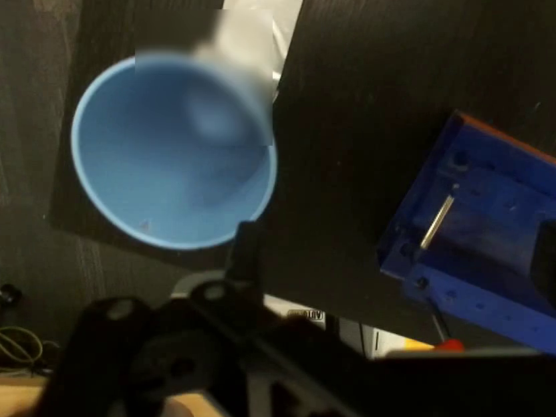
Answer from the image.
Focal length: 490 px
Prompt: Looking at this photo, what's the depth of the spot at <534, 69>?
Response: Estimated at 31.8 cm.

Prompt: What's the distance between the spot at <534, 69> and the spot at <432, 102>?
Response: roughly 7.1 cm

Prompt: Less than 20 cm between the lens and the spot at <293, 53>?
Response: no

